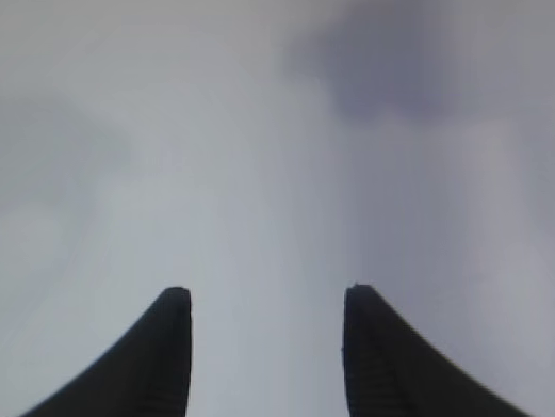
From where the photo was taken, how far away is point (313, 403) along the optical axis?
1.026ft

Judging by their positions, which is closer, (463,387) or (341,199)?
(463,387)

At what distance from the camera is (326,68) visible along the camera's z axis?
0.301m

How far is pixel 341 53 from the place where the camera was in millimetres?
301

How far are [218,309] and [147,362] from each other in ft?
0.739

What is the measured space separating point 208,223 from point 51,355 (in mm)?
119

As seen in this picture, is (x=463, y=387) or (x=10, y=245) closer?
(x=463, y=387)

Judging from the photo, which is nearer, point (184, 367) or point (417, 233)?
point (184, 367)

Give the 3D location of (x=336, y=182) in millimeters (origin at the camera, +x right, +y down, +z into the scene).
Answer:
(34, -15, 305)

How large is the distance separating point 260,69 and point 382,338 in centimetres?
23.2

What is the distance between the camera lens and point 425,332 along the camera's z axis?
12.29 inches

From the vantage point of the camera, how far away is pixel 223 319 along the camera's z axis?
308 mm

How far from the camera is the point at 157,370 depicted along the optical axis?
0.289 ft

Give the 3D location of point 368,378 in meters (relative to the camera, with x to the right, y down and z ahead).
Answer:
(0.017, 0.031, 0.100)

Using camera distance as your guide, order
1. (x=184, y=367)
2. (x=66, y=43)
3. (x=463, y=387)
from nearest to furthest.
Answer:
1. (x=463, y=387)
2. (x=184, y=367)
3. (x=66, y=43)

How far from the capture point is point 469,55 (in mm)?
303

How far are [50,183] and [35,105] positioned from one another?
46 mm

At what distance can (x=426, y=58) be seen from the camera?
30.3 cm

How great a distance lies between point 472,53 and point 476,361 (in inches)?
6.98

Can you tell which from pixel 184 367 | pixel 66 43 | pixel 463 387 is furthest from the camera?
pixel 66 43

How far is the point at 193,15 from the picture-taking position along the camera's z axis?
0.975 ft

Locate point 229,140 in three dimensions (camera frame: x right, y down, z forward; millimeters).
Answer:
(-28, -40, 302)

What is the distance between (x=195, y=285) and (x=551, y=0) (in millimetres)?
262
